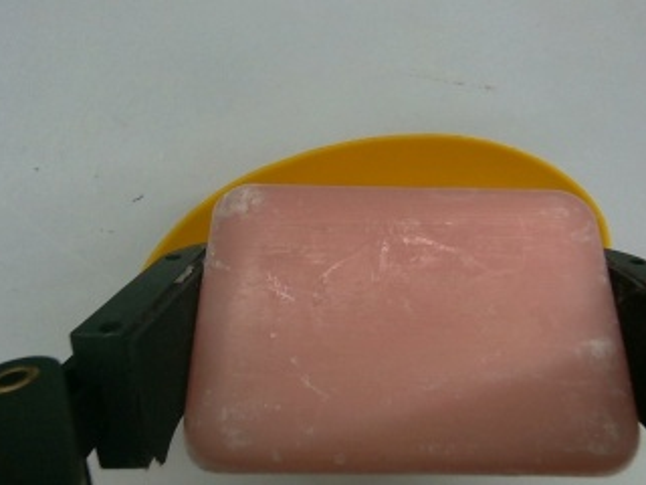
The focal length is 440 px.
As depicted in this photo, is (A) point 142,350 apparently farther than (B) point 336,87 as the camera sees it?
No

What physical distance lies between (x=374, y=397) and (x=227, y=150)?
0.463 feet

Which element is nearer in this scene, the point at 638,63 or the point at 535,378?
the point at 535,378

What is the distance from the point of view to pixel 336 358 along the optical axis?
7.2cm

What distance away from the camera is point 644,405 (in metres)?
0.071

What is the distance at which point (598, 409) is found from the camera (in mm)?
67

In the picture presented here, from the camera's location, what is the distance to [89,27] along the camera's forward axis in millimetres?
208

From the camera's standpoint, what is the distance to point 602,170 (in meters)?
0.182

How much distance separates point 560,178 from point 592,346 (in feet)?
0.221

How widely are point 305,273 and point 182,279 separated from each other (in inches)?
0.87

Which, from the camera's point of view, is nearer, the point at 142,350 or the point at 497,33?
the point at 142,350

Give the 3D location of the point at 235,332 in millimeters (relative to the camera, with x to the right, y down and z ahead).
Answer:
(-15, 15, 75)

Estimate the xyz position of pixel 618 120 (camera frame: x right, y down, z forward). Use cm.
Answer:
(13.5, -5.6, 19.0)

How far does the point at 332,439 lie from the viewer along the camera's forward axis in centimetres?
6.8

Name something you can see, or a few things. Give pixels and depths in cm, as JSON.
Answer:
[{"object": "shallow orange dish", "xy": [400, 164], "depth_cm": 12.6}]

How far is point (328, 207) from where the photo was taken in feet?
0.268

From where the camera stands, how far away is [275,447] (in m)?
0.069

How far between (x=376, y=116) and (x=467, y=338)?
0.456ft
